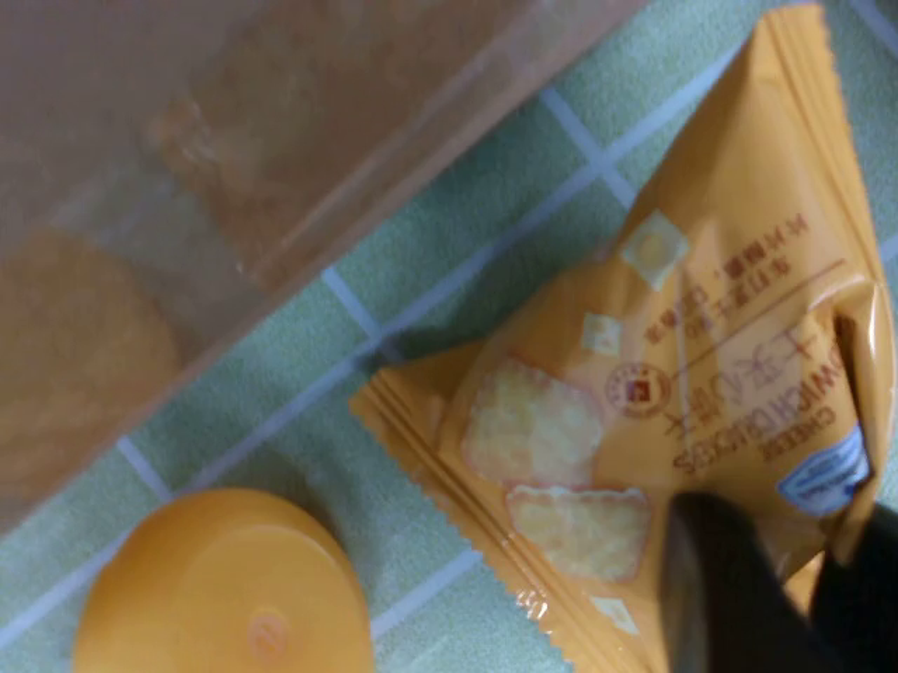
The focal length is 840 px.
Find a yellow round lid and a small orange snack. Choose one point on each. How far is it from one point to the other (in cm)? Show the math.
Yellow round lid: at (229, 582), depth ~ 12.8 cm
Small orange snack: at (535, 428), depth ~ 11.7 cm
Difference across the image ~ 5.1 cm
Depth difference = 12.8 - 11.7 = 1.1 cm
Straight-line distance = sqrt(difference across the image**2 + depth difference**2) = sqrt(5.1**2 + 1.1**2) = 5.2 cm
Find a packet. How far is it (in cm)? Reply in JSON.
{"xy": [716, 358], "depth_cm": 10.1}
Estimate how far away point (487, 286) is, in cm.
15.6
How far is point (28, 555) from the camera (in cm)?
16.6
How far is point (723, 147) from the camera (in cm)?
9.5
